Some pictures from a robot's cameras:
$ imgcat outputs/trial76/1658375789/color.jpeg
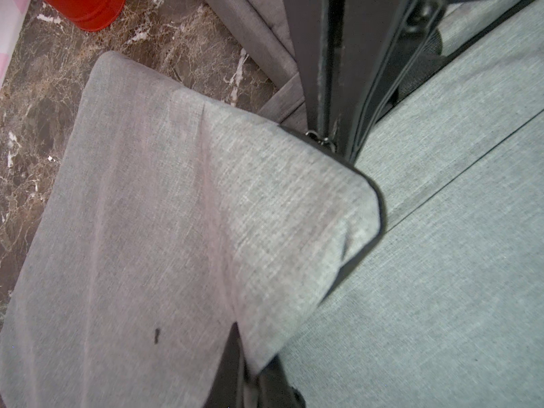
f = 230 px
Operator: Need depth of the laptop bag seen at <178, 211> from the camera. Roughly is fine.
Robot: ~129 millimetres
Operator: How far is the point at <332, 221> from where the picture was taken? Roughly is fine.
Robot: ~71 millimetres
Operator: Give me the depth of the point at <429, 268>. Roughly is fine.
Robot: ~182 millimetres
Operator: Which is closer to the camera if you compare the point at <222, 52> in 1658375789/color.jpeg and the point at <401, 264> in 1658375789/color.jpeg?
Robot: The point at <401, 264> in 1658375789/color.jpeg
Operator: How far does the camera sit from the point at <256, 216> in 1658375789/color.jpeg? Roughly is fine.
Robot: ~82 millimetres
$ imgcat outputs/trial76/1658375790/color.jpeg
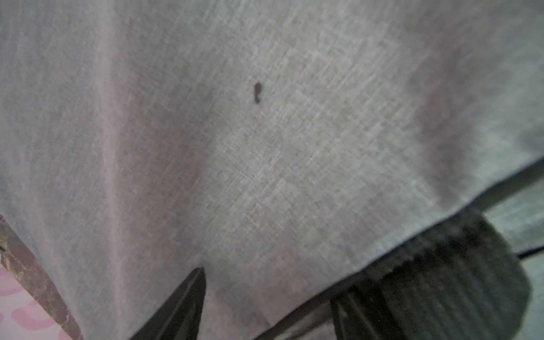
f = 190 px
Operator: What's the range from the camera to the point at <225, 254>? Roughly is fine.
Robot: ~95 millimetres
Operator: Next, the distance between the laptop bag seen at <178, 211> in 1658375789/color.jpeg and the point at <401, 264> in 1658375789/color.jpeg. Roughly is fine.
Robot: ~167 millimetres
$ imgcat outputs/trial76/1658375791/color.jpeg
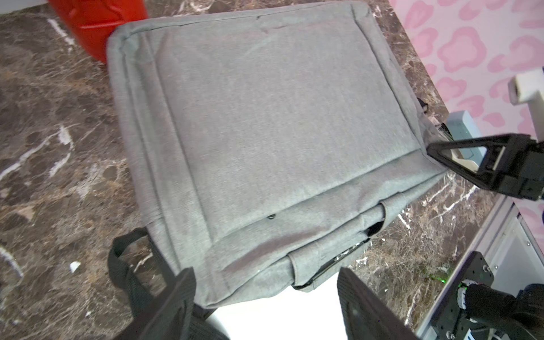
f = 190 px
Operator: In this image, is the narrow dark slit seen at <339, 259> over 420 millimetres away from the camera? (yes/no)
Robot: No
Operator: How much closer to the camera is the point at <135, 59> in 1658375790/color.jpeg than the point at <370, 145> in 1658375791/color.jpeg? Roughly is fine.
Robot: 173 millimetres
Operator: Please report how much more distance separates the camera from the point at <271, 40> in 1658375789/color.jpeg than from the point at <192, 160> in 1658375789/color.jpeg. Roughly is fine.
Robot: ~44 millimetres
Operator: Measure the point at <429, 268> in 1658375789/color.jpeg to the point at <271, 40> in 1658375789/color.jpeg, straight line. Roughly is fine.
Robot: ~198 millimetres
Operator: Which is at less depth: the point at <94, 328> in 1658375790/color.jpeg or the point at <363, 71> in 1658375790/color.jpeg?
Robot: The point at <363, 71> in 1658375790/color.jpeg
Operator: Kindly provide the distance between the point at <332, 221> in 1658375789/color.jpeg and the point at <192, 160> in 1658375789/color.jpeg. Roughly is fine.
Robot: ~90 millimetres
